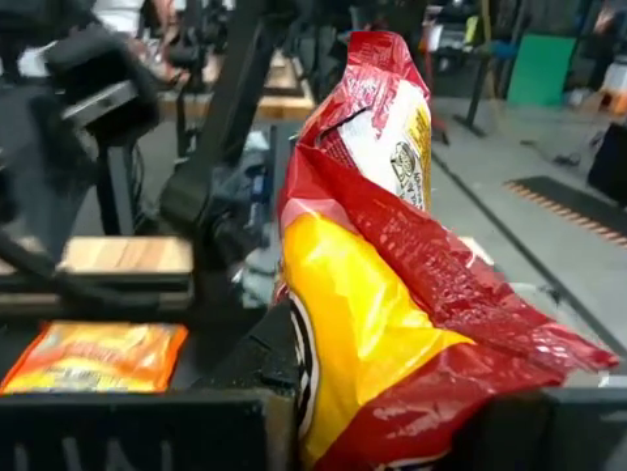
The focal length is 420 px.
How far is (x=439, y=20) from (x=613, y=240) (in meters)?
2.328

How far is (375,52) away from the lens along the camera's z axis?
11.5 cm

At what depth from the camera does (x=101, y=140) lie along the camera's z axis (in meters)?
0.226

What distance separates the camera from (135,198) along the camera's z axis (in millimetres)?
1489

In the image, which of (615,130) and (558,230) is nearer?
(558,230)

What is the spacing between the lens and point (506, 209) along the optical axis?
2662 millimetres

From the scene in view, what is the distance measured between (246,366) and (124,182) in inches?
60.40

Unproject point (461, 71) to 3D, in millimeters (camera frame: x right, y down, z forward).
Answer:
(1475, -1632, 4244)

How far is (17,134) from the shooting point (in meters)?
0.172

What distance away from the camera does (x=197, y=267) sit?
0.463 meters

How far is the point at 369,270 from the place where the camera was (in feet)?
0.240

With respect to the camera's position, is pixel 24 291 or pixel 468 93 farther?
pixel 468 93

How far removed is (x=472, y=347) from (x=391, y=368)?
0.041 ft

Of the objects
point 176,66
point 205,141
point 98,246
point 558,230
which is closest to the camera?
point 205,141

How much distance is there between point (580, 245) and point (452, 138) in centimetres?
180.2

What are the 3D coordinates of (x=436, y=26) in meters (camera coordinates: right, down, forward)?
(1.061, -1.792, 3.654)

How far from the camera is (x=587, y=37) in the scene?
425.4 centimetres

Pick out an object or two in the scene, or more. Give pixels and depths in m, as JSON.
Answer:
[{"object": "packet", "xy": [378, 157], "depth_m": 0.099}]
